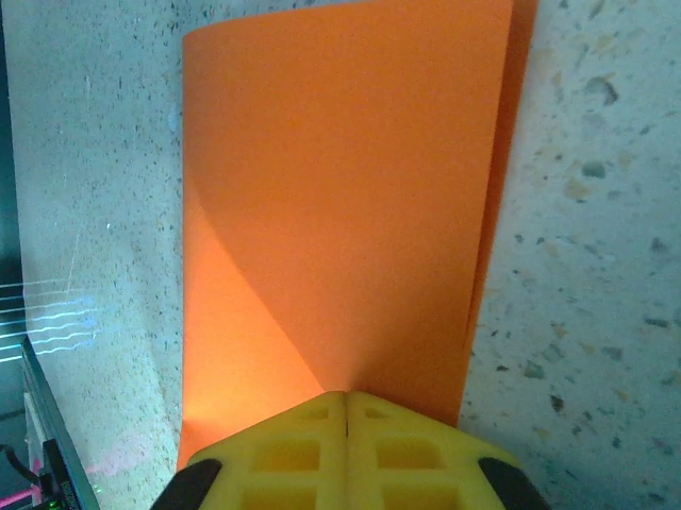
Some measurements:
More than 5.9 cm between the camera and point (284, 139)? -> Yep.
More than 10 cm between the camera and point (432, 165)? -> Nope.
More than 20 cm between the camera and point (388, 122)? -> Nope.
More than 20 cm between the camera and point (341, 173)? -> Nope.
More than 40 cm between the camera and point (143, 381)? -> Nope.
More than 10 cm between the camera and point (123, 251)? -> Yep.
